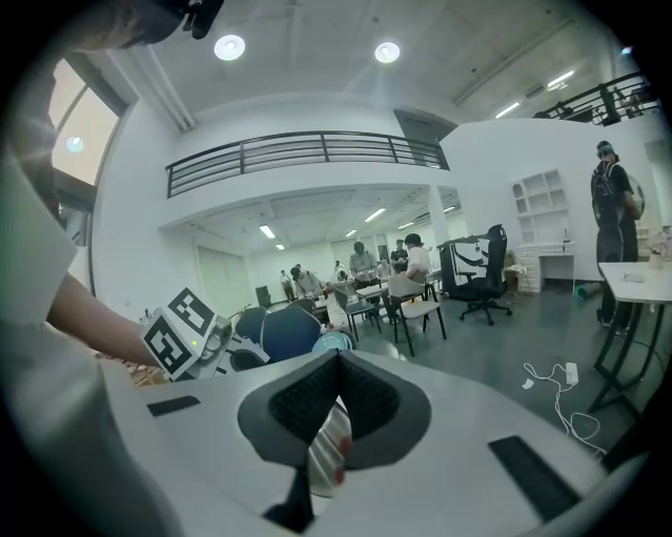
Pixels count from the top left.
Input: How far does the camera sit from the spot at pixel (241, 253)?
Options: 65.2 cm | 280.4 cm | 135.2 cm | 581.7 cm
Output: 581.7 cm
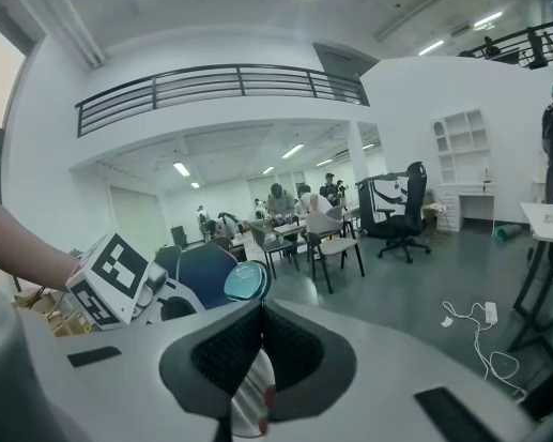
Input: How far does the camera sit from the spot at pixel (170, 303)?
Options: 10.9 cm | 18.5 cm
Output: 18.5 cm
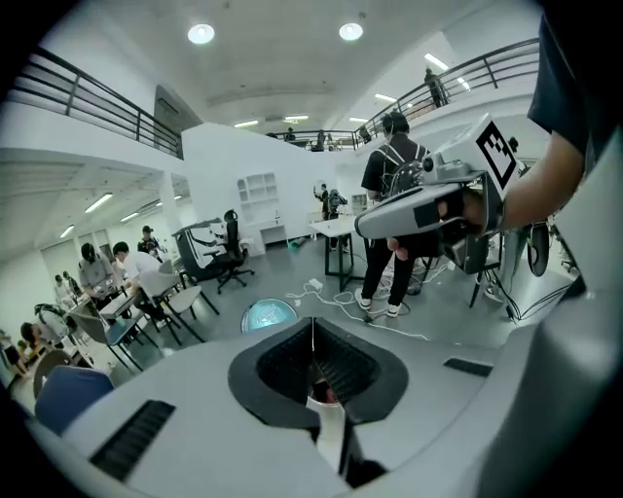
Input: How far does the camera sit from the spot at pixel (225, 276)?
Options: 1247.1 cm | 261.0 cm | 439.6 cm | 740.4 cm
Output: 261.0 cm
